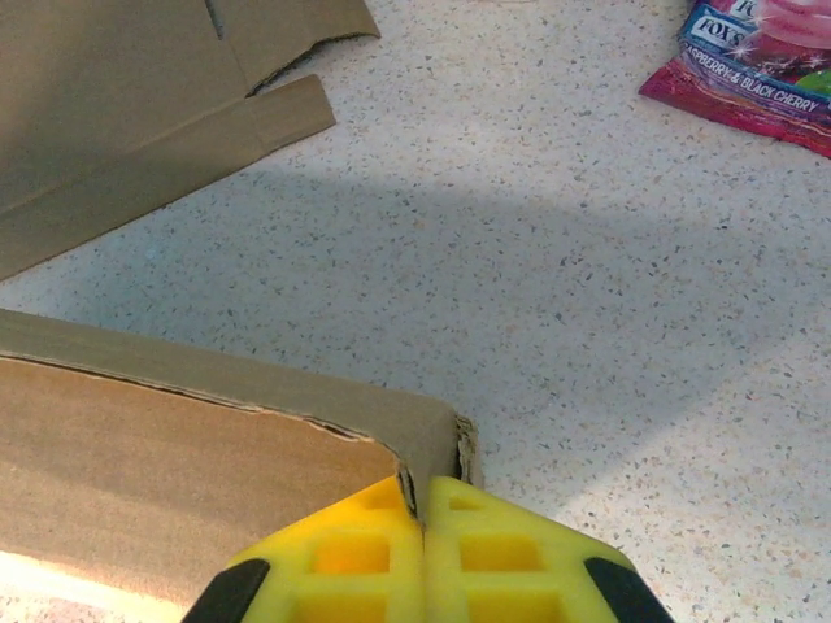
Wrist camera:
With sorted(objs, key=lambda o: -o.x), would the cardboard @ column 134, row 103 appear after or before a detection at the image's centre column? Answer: After.
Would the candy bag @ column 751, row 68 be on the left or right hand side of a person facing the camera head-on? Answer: Left.
